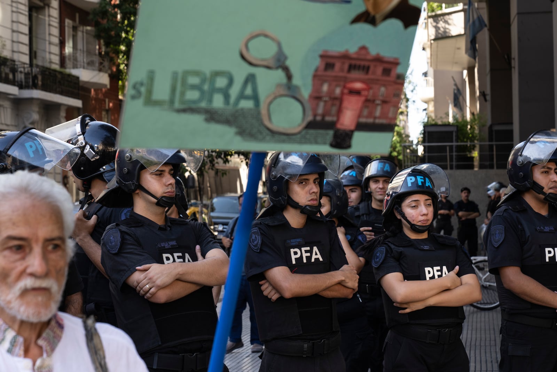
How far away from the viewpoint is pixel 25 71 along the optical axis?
25219 millimetres

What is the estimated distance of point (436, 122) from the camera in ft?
86.5

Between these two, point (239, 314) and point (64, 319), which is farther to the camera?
point (239, 314)

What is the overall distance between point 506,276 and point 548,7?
12.0 metres

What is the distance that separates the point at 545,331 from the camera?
463 centimetres

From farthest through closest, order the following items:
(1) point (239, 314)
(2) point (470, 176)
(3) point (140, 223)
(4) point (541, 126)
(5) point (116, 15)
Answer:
(5) point (116, 15) → (2) point (470, 176) → (4) point (541, 126) → (1) point (239, 314) → (3) point (140, 223)

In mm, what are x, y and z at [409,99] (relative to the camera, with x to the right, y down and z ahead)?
(7730, -5079, 40656)

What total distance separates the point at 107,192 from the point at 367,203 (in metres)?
3.28

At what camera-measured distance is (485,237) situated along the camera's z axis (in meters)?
5.09

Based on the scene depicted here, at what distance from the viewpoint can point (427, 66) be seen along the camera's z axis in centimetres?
5075

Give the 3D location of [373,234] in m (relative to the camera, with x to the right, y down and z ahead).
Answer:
(0.88, 0.45, 6.42)

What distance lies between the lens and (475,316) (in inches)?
442

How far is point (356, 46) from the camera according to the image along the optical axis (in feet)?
6.75

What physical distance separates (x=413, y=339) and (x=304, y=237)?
98 centimetres

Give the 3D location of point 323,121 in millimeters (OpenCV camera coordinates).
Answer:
(134, -192, 2045)

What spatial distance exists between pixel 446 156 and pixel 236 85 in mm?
21452

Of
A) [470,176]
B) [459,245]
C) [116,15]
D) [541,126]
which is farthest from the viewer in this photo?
[116,15]

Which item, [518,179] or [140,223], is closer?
[140,223]

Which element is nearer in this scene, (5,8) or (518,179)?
(518,179)

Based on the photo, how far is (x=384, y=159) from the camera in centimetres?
733

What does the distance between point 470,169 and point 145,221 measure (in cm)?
1937

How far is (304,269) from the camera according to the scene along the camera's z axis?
4.46 metres

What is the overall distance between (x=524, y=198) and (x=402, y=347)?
141 cm
